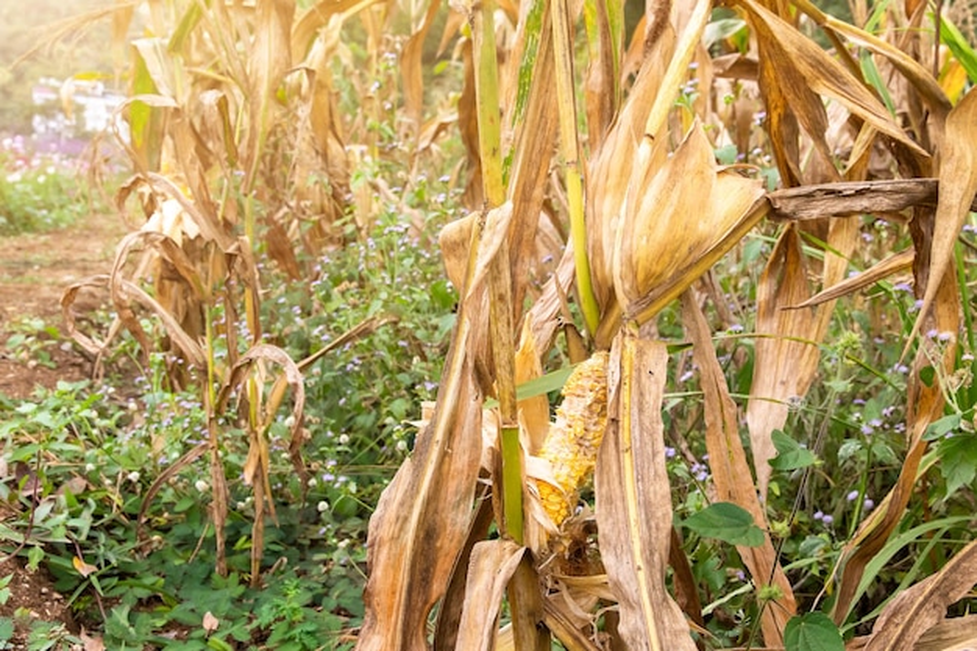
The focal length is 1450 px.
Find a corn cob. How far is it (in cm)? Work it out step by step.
Pixel: (575, 436)
Edge pixels: (554, 523), (600, 352)
Size in pixels = √((600 − 554)² + (523 − 352)²) = 177 px
True size ≈ 14.2 cm
Depth = focal length × true size ÷ size in pixels = 1450 × 14.2 ÷ 177 = 116.3 cm
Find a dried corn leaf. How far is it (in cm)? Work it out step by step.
Pixel: (916, 445)
Edge pixels: (838, 623), (954, 277)
Size in pixels = √((954 − 838)² + (623 − 277)²) = 365 px
True size ≈ 32.3 cm
Depth = focal length × true size ÷ size in pixels = 1450 × 32.3 ÷ 365 = 128.3 cm
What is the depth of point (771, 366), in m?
1.335
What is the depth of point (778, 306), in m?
1.339
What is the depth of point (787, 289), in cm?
133.6
